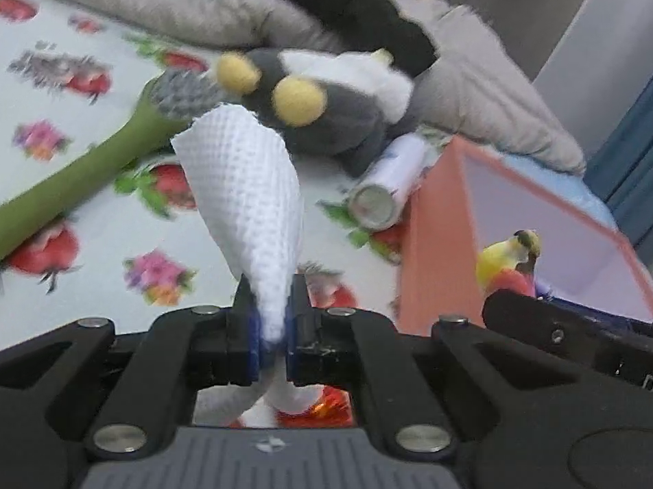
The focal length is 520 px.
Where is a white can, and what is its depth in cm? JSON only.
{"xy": [387, 183], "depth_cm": 57.2}
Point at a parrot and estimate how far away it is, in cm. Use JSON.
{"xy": [508, 261], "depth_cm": 20.2}
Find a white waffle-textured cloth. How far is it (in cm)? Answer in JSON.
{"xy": [250, 203], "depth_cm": 14.5}
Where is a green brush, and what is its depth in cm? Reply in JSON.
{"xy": [14, 231], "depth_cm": 34.3}
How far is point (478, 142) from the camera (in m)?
0.97
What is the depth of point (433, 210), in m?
0.54
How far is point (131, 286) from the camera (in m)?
0.38
